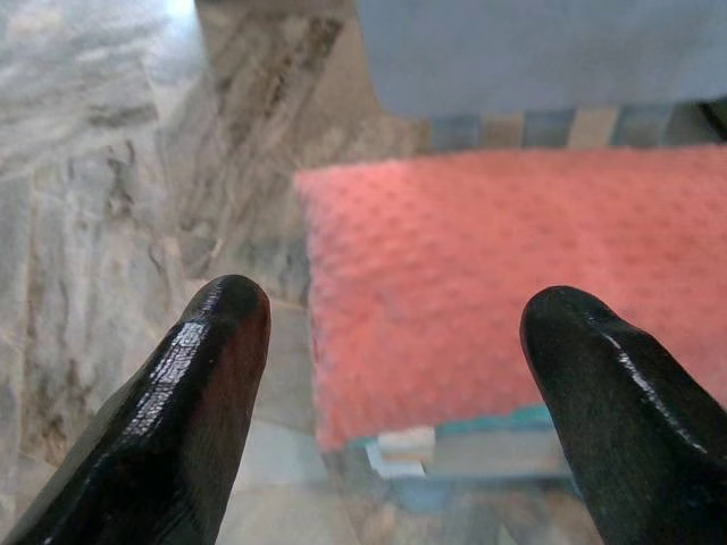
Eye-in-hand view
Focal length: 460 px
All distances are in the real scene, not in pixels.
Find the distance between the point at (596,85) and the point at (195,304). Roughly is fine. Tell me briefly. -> Approximately 42 centimeters.
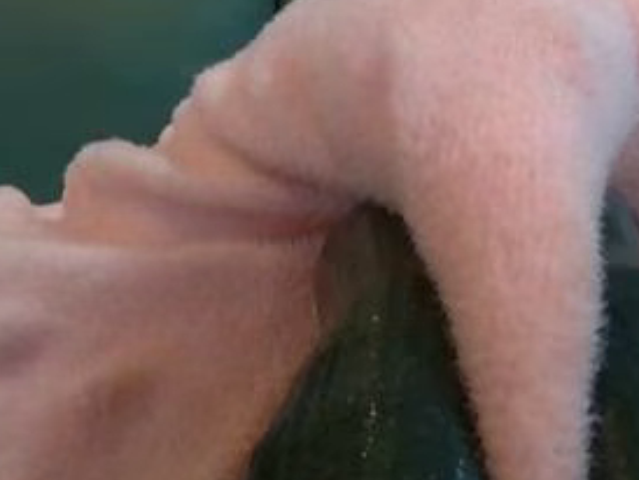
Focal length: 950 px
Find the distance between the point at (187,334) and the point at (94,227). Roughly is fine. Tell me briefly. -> Approximately 3 centimeters.
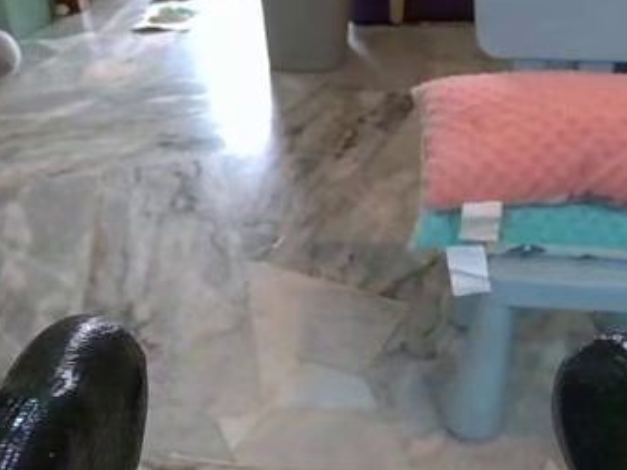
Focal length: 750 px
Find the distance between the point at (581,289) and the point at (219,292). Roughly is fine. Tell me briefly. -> Approximately 69 centimeters.
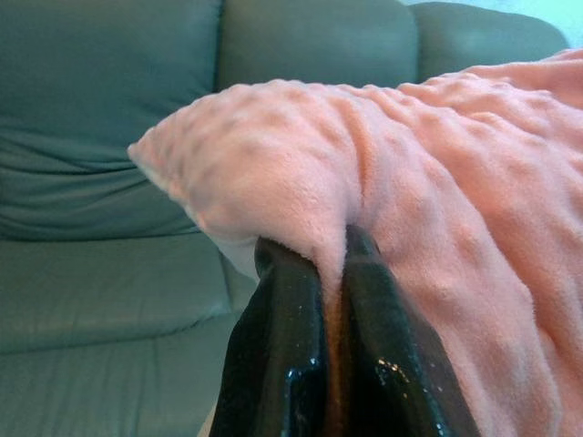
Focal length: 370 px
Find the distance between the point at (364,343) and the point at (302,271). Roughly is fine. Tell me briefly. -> Approximately 2 centimeters.
